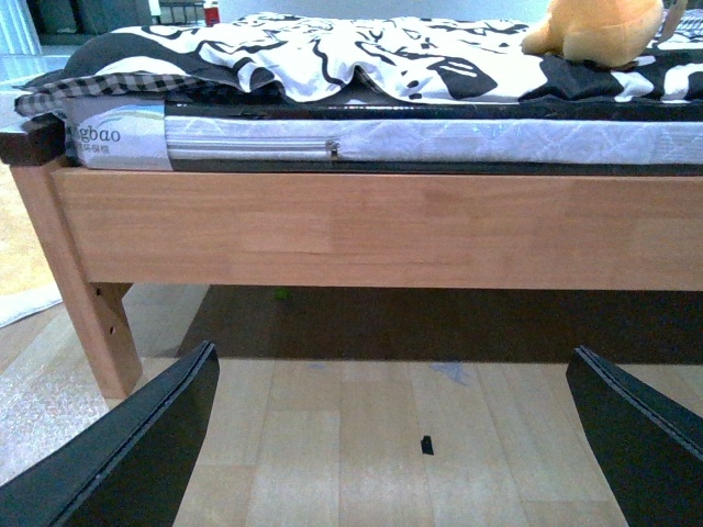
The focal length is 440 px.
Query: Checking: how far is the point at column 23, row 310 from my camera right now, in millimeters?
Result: It's about 1015 mm away.
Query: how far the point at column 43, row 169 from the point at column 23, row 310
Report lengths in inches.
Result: Estimated: 25.3 in.
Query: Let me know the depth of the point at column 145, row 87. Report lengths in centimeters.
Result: The camera is 50.8 cm from the point at column 145, row 87.
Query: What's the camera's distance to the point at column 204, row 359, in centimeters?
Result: It's about 9.3 cm away.
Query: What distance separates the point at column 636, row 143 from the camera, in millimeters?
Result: Somewhere near 536 mm.
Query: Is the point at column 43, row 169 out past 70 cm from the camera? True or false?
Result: false
